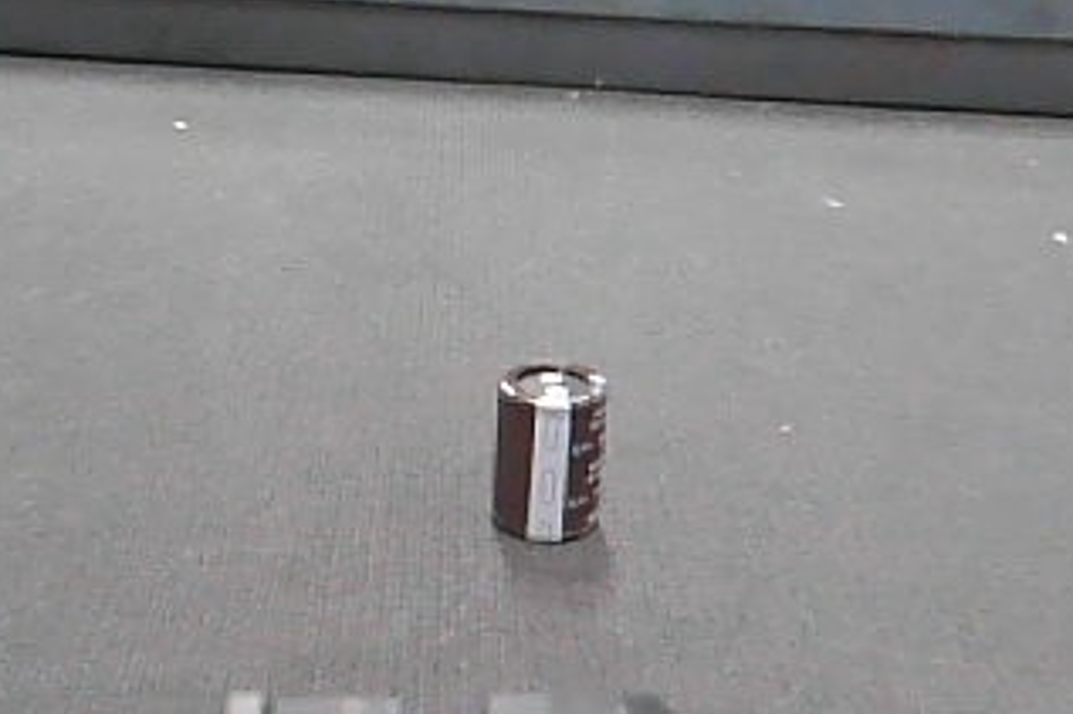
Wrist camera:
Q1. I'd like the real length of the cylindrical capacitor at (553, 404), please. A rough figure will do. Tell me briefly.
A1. Around 5cm long.

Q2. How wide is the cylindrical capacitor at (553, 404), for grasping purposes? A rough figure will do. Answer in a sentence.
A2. I'd estimate 3cm.

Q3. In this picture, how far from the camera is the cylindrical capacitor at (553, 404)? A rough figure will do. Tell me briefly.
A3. Maybe 45cm.

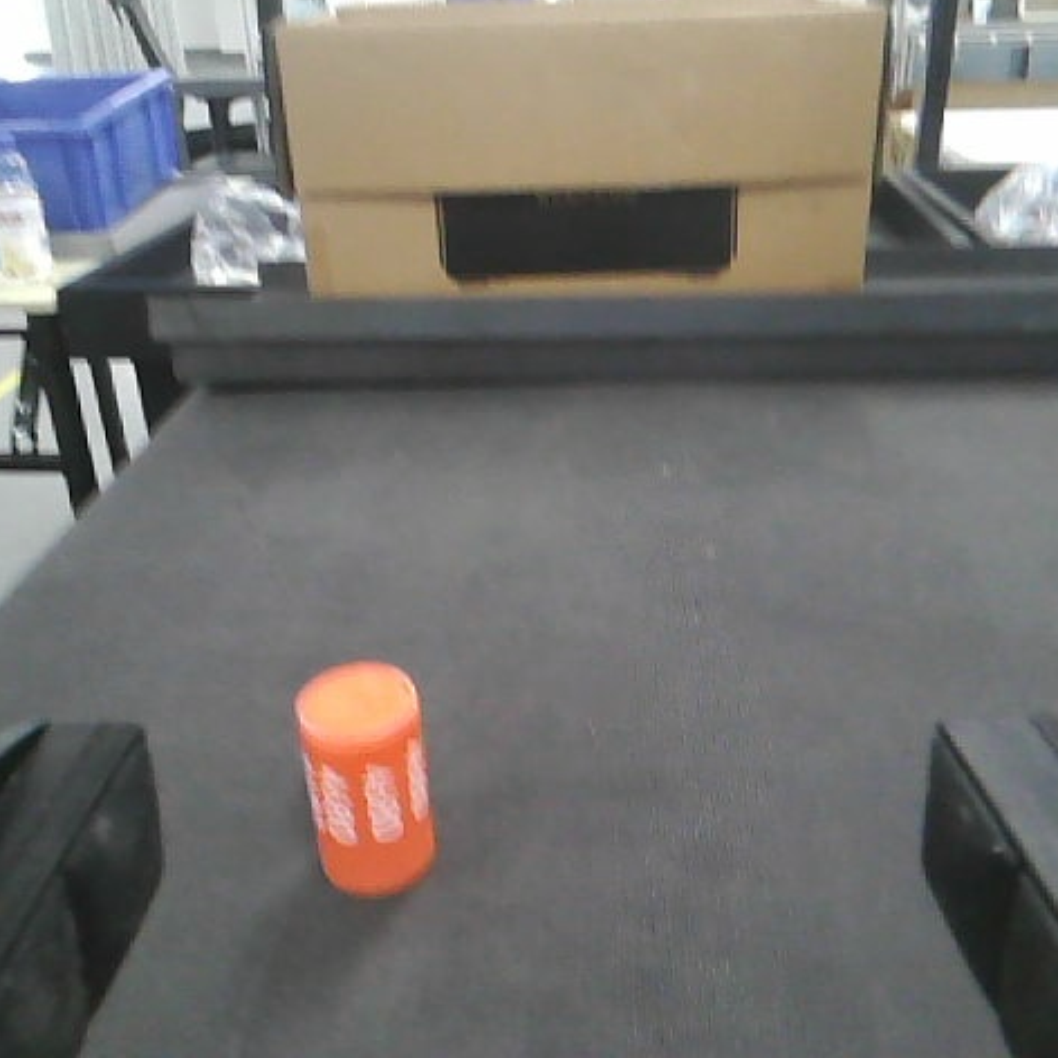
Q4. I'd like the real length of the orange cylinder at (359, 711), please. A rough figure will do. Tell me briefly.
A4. Around 9cm long.

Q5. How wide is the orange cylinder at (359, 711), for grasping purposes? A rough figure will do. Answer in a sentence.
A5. I'd estimate 5cm.

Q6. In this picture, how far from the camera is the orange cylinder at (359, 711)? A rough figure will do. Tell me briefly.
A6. Maybe 43cm.

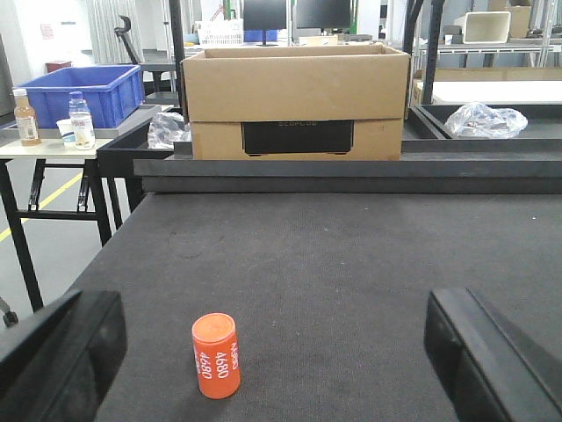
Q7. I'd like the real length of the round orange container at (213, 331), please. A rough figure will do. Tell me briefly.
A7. Around 9cm long.

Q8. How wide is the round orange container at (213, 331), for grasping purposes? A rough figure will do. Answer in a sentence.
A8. I'd estimate 4cm.

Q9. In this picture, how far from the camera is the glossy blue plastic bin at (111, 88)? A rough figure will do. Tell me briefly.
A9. Maybe 156cm.

